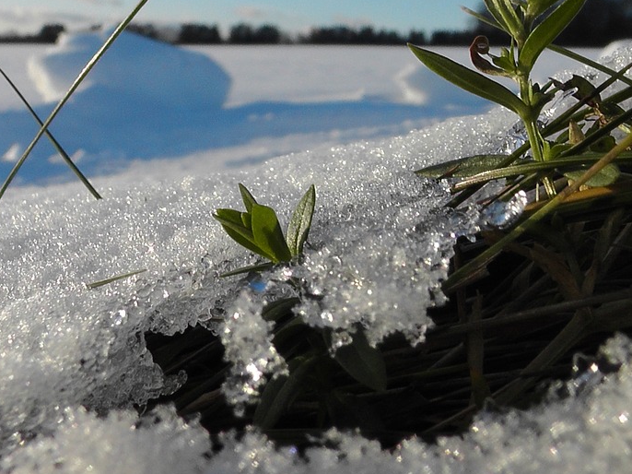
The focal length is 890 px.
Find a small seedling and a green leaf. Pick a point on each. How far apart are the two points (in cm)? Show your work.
Small seedling: at (268, 229), depth ≈ 19.2 cm
Green leaf: at (470, 79), depth ≈ 19.6 cm
Difference across the image ≈ 5.4 cm
Depth difference = 19.6 − 19.2 = 0.4 cm
Straight-line distance = √(difference across the image² + depth difference²) = √(5.4² + 0.4²) = 5.4 cm
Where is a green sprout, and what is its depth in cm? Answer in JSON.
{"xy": [521, 31], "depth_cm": 19.9}
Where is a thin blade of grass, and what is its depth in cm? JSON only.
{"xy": [48, 131], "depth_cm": 27.0}
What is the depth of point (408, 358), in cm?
18.0
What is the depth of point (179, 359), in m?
0.197
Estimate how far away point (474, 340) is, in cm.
17.9
